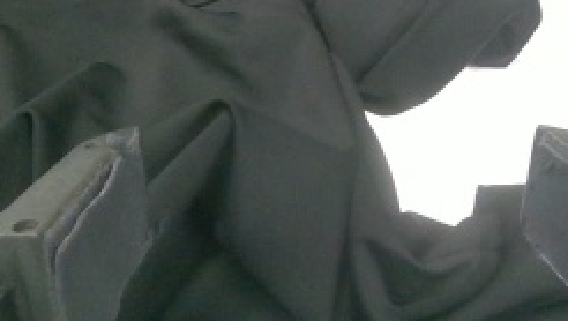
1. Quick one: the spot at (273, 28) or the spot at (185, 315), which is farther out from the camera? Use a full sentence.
Comparing the spot at (185, 315) with the spot at (273, 28), the object at greater depth is the spot at (273, 28).
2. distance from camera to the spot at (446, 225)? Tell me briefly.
The depth of the spot at (446, 225) is 7.7 inches.
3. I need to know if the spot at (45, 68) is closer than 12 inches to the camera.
yep
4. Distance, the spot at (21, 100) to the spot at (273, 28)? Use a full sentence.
The straight-line distance between the spot at (21, 100) and the spot at (273, 28) is 3.9 inches.
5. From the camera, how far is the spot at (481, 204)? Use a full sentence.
The z-distance from the camera to the spot at (481, 204) is 7.9 inches.
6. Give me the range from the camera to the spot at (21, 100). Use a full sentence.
As far as I can tell, the spot at (21, 100) is 7.4 inches from the camera.
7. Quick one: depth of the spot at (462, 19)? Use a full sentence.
The spot at (462, 19) lies at roughly 7.9 inches from the camera.
